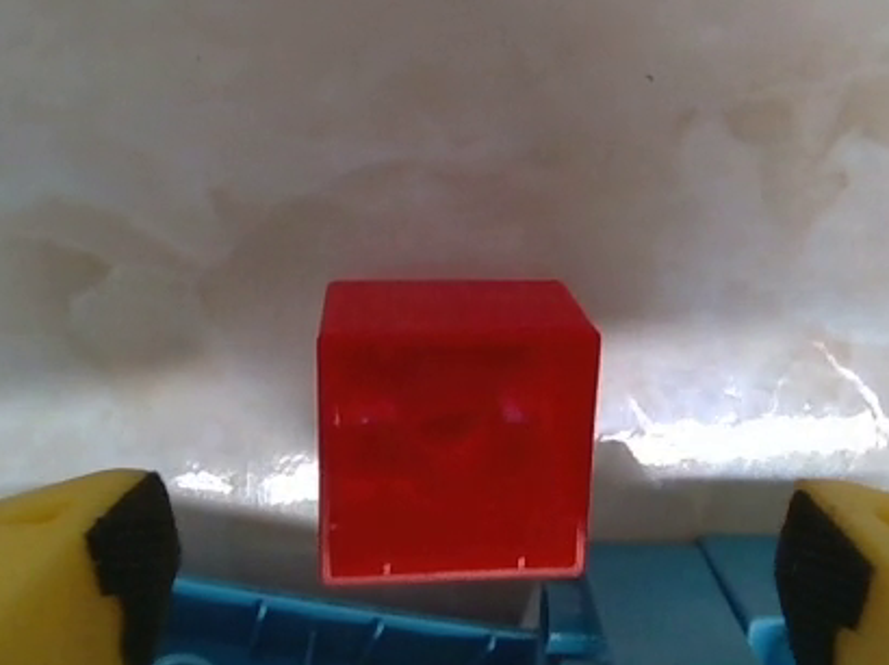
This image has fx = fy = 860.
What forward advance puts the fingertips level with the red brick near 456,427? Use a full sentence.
Moving straight along its axis, the tool tip reaches the level of the red brick near 456,427 after 0.9 cm.
